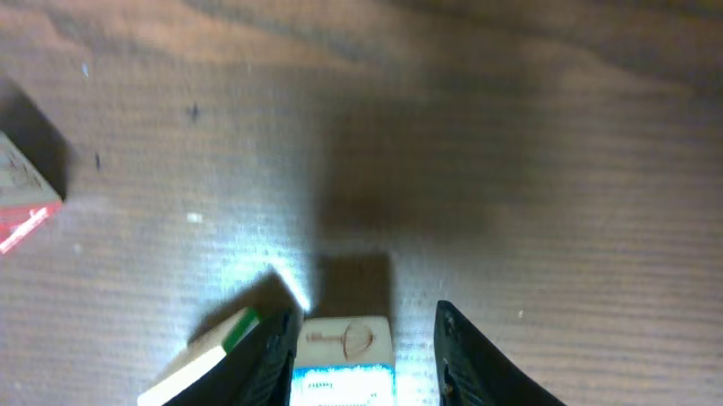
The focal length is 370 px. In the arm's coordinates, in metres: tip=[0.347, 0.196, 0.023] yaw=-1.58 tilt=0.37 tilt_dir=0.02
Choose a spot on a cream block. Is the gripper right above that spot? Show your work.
Cream block: pixel (345, 358)
Spot straight below the gripper: (359, 296)
Offset right in the image ≈ -0.003 m
Offset up in the image ≈ -0.008 m
Image right, in the arm's axes = (cos(yaw), sin(yaw)) = (cos(-1.58), sin(-1.58)) = (-0.009, -1.000)
Image up, in the arm's axes = (-sin(yaw), cos(yaw)) = (1.000, -0.009)
Move = offset right × image right + offset up × image up = -0.003 × (-0.009, -1.000) + (-0.008) × (1.000, -0.009) = (-0.008, 0.003) m
New position = tip + move = (0.347, 0.196) + (-0.008, 0.003) = (0.339, 0.199) m
Distance to move = √((-0.008)² + 0.003²) = 0.009 m
Lined up (within 0.02 m)? 0.009 < 0.02, so yes
